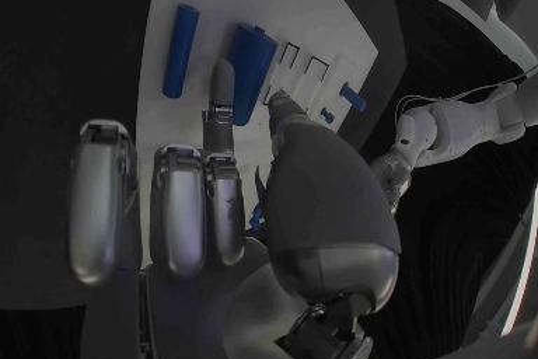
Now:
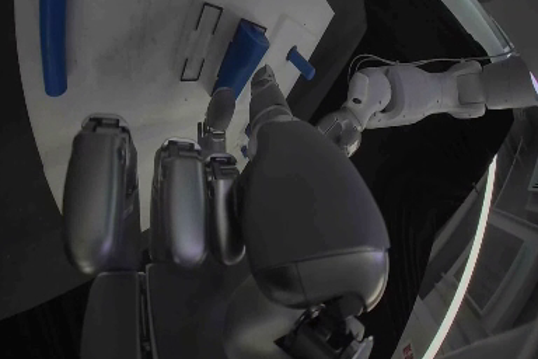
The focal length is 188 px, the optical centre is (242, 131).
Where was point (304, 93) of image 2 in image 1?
[354, 126]
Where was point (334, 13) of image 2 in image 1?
[377, 51]
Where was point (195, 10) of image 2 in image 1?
[281, 48]
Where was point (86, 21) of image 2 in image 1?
[201, 42]
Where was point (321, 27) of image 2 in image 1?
[367, 64]
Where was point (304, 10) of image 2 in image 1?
[354, 50]
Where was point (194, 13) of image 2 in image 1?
[280, 50]
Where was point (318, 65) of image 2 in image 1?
[365, 102]
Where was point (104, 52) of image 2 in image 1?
[210, 70]
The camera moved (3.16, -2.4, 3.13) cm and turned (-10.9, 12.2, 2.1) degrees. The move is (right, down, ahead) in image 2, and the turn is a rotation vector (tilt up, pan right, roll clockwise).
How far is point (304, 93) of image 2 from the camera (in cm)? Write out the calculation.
In image 1: (354, 126)
Lens distortion: too large to triangulate
Depth by eye ≈ 46.3 cm
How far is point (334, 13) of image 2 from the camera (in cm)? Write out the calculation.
In image 1: (377, 51)
Lens distortion: too large to triangulate
Depth by eye ≈ 30.5 cm
